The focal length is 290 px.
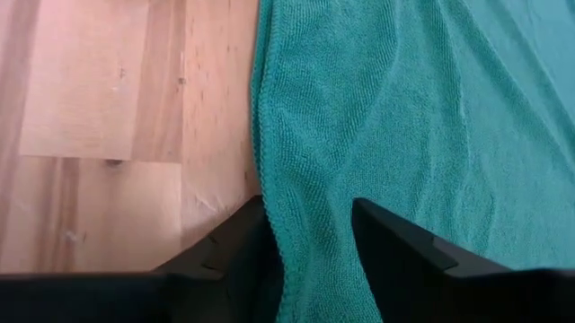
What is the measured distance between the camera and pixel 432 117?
15.2cm

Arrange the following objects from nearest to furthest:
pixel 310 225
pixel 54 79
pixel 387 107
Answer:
pixel 54 79 < pixel 310 225 < pixel 387 107

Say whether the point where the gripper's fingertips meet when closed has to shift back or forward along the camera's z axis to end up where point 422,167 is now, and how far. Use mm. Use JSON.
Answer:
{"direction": "forward", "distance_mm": 31}

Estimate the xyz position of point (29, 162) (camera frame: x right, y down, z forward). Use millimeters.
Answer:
(-64, 0, 71)

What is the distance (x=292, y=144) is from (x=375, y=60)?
0.067m

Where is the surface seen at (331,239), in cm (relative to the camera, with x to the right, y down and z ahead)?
(1.6, 2.8, 10.7)

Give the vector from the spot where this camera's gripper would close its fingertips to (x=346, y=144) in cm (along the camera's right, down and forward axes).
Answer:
(1.4, -2.6, 1.3)

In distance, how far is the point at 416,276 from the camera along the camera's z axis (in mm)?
65

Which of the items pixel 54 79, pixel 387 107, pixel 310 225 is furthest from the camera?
pixel 387 107

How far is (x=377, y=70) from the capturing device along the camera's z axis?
139 mm

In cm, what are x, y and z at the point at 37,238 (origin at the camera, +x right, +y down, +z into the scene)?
(-6.0, 1.8, 7.0)

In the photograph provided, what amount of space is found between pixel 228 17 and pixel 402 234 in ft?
0.309

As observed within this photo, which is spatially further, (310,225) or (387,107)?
(387,107)

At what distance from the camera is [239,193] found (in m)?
0.096

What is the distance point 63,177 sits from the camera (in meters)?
0.074

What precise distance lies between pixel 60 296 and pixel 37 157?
0.181 ft

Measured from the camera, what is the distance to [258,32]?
113 millimetres

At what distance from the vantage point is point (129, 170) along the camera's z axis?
0.082 meters

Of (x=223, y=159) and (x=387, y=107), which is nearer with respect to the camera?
(x=223, y=159)

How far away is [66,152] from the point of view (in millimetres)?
75

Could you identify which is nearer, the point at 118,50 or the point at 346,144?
the point at 118,50

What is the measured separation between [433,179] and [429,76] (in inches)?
2.28

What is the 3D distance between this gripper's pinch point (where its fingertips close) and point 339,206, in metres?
0.010

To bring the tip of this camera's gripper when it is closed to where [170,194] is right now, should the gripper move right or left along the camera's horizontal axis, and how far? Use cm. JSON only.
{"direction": "left", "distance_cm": 4.5}

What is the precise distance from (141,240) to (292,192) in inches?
1.97

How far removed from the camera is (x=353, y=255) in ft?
0.364

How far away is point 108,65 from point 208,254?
0.063 metres
